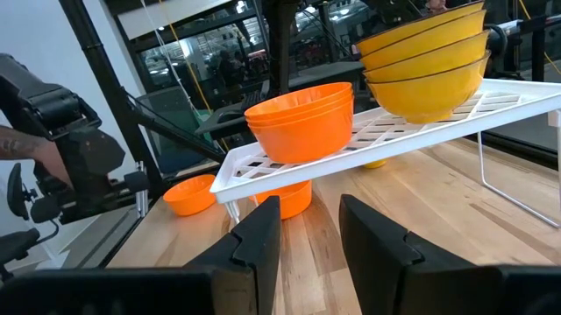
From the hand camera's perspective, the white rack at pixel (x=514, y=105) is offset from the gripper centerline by 0.010 metres up.
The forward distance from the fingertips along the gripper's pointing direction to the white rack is 0.168 metres.
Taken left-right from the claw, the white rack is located 0.206 metres right.
